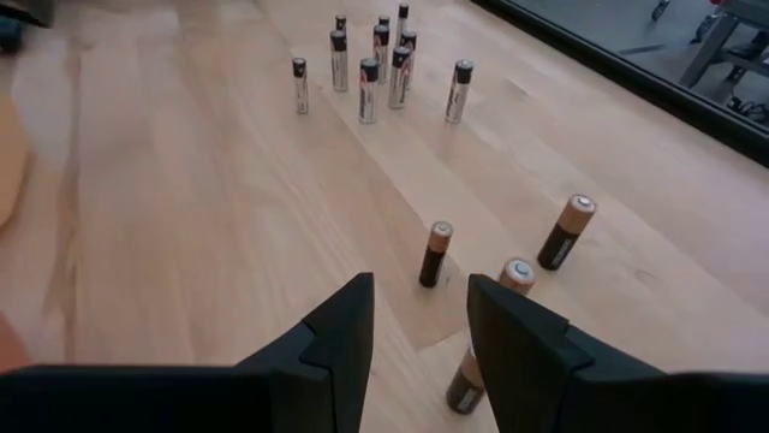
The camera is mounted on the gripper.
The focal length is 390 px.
(1) From the tips of the fingers, how far is it to the small copper-topped dark battery located at <580, 208>? No need to be exact. Answer in a sentence.
Solution: Measured at the fingertips, my distance to the small copper-topped dark battery located at <580, 208> is 12 cm.
(2) Sideways move to line up with the smallest battery located at <300, 64>, please. No need to be exact. Answer in a sentence.
Solution: The side offset from the fingertips to the smallest battery located at <300, 64> works out to 7 cm left.
(3) Vertical misalignment, gripper frame, to the smallest battery located at <300, 64>: how much and which way? No need to be exact. Answer in a sentence.
Solution: In the end effector frame, the vertical misalignment between the approach axis and the smallest battery located at <300, 64> is 6 cm up.
(4) How far in the gripper's pointing direction does the smallest battery located at <300, 64> lie beyond the fingertips? No need to be exact. Answer in a sentence.
Solution: The smallest battery located at <300, 64> lies ahead of the gripper tips, along the gripper axis, by 21 cm.
